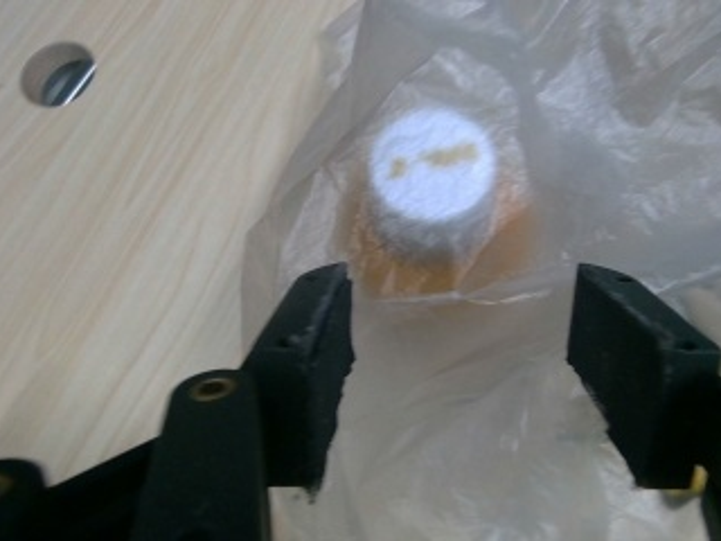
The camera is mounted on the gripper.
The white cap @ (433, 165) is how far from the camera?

The white cap @ (433, 165) appears at a camera distance of 11.4 centimetres.

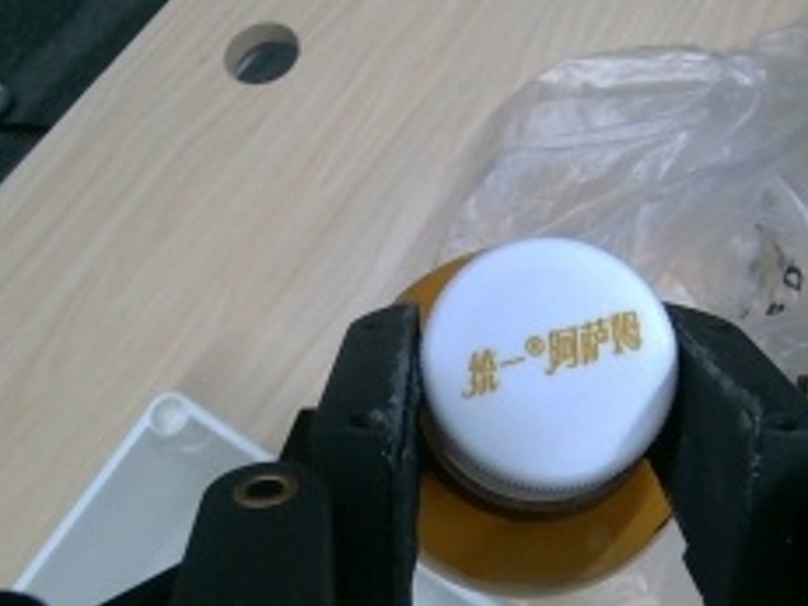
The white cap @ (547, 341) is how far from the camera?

The white cap @ (547, 341) appears at a camera distance of 9.2 centimetres.

